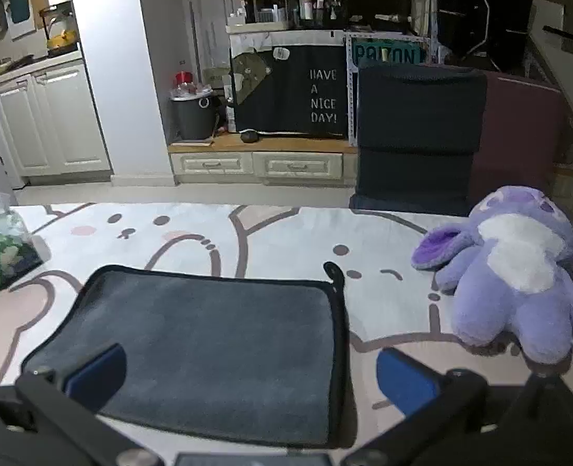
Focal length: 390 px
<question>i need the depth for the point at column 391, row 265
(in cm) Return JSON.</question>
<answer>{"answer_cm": 45.0}</answer>
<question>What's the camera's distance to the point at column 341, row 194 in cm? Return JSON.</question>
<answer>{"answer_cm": 211.5}</answer>
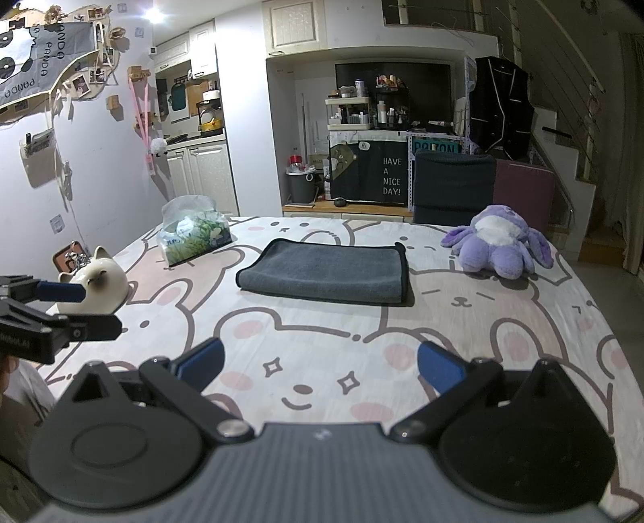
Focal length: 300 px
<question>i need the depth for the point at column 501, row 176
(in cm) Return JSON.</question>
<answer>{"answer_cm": 158.1}</answer>
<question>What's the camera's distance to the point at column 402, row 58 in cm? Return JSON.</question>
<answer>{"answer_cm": 189.3}</answer>
